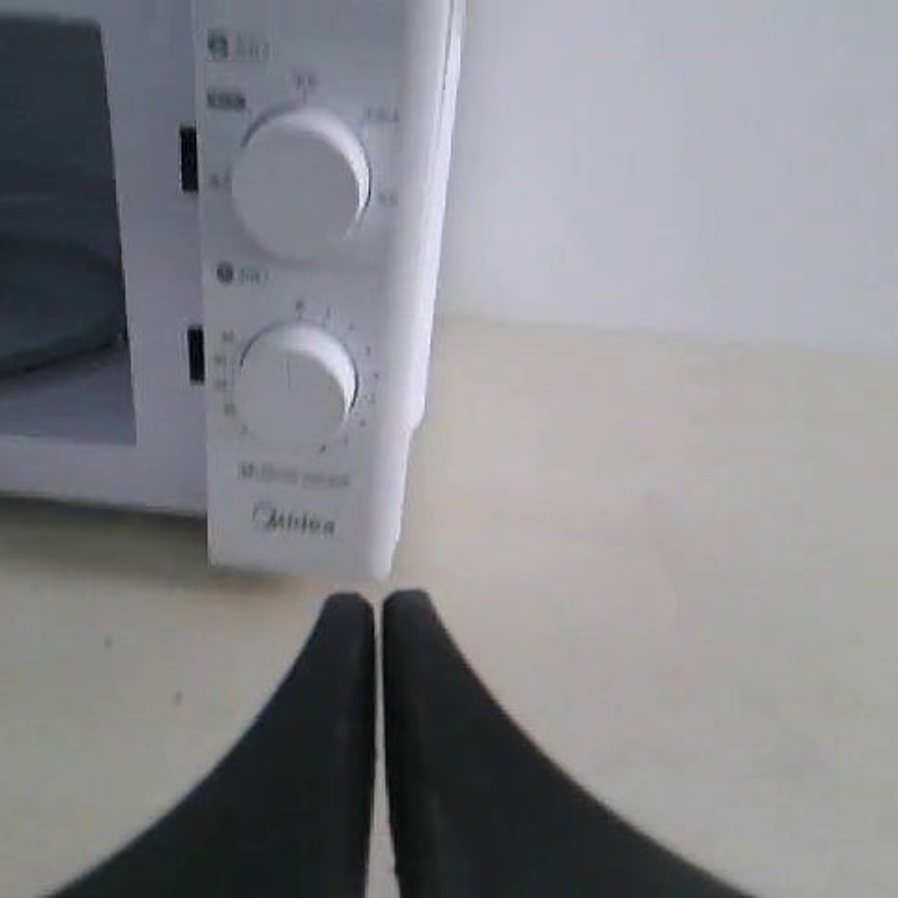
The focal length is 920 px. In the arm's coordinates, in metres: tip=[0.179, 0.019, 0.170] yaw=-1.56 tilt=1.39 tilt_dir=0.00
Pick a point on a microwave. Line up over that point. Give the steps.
Microwave: at (150, 244)
Where the gripper would land: below the picture
Error right in the picture ≈ -0.085 m
Error up in the picture ≈ 0.249 m
Picture right, in the arm's axes = (cos(yaw), sin(yaw)) = (cos(-1.56), sin(-1.56)) = (0.011, -1.000)
Picture up, in the arm's axes = (-sin(yaw), cos(yaw)) = (1.000, 0.011)
Move = error right · picture right + error up · picture up = -0.085 · (0.011, -1.000) + 0.249 · (1.000, 0.011) = (0.248, 0.088) m
Target = tip + move = (0.179, 0.019) + (0.248, 0.088) = (0.427, 0.107) m
Distance to move = √(0.248² + 0.088²) = 0.263 m
Lined up before the move (within 0.02 m)? 0.263 ≥ 0.02, so no
